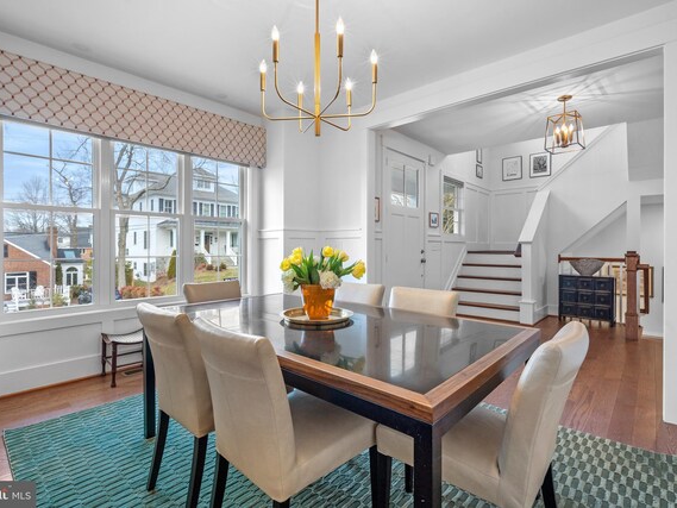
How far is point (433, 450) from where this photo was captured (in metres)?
0.92

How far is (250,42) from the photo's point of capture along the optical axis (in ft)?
8.91

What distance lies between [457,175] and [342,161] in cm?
304

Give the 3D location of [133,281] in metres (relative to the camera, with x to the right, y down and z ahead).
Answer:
(-1.92, 0.26, 3.36)

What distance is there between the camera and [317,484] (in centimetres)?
171

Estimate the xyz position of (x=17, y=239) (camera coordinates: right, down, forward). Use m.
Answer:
(-2.46, -0.11, 2.74)

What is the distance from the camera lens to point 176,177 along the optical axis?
3642 mm

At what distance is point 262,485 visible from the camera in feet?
3.77

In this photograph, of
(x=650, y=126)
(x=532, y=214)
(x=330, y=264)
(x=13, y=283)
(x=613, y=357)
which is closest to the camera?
(x=330, y=264)

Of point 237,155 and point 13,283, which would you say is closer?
point 13,283

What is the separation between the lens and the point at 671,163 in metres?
2.28

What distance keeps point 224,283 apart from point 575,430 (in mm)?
2527

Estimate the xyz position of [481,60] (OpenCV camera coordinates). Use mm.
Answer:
(1174, -1597, 2993)

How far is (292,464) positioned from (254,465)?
141mm

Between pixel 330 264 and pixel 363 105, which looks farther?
pixel 363 105

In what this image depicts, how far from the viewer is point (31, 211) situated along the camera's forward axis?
2.81m

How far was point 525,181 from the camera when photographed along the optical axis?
23.8 feet

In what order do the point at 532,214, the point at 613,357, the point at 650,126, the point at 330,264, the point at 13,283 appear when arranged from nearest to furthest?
the point at 330,264 → the point at 13,283 → the point at 613,357 → the point at 650,126 → the point at 532,214

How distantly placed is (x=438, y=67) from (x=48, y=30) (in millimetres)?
2974

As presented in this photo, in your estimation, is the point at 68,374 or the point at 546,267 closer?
the point at 68,374

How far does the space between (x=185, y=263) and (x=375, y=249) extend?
2065 millimetres

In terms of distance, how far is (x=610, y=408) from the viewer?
252cm

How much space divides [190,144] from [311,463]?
10.7 feet
